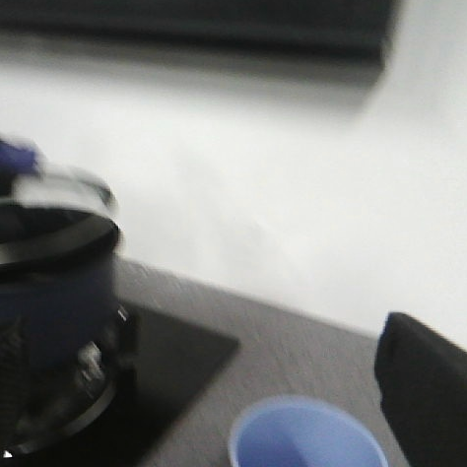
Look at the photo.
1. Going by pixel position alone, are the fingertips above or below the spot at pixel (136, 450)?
above
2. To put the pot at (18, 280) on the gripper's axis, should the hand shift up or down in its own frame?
down
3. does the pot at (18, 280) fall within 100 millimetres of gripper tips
no
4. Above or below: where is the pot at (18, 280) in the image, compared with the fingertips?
above
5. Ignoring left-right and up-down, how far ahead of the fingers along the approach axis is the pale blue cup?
134 millimetres
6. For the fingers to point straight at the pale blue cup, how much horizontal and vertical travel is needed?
63 millimetres to the right, 160 millimetres down
